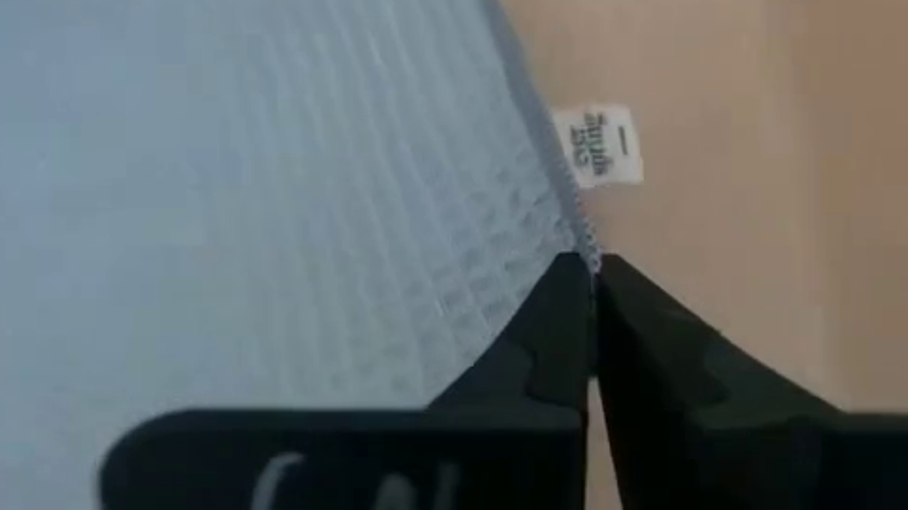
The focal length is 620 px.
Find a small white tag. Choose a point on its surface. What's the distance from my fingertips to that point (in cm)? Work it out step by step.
Where the fingertips would meet: at (575, 297), depth ≈ 10.9 cm
Small white tag: at (599, 148), depth ≈ 17.2 cm
Forward = object depth - fingertip depth = 17.2 - 10.9 = 6.3 cm
Right of the fingertips ≈ 1.3 cm
Down from the fingertips ≈ -3.1 cm
Distance = sqrt(forward^2 + right^2 + down^2) = sqrt(6.3^2 + 1.3^2 + (-3.1)^2) = 7.1 cm
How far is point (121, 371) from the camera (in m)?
0.158
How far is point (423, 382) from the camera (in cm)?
16.0
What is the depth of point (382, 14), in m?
0.192
